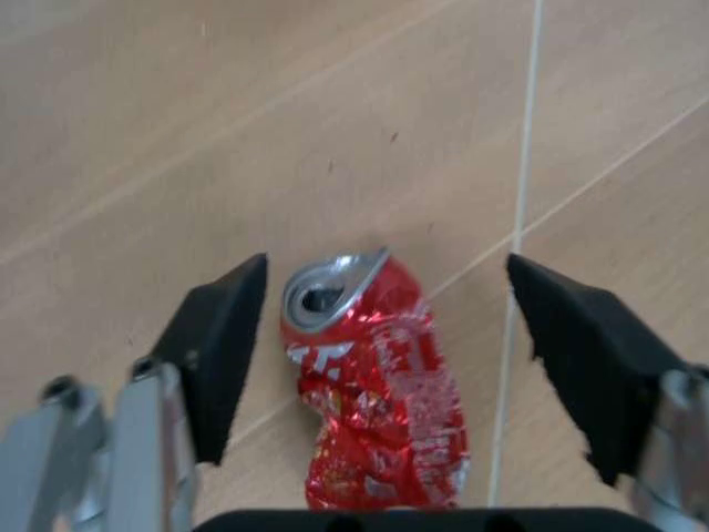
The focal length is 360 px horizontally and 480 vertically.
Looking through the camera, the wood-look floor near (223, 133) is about 0.243 meters away.
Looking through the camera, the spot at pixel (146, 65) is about 0.261 meters away.
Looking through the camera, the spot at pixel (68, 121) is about 0.249 meters away.
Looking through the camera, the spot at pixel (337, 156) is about 0.235 meters away.
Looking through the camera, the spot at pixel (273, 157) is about 0.236 meters away.
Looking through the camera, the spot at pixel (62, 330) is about 0.207 meters away.
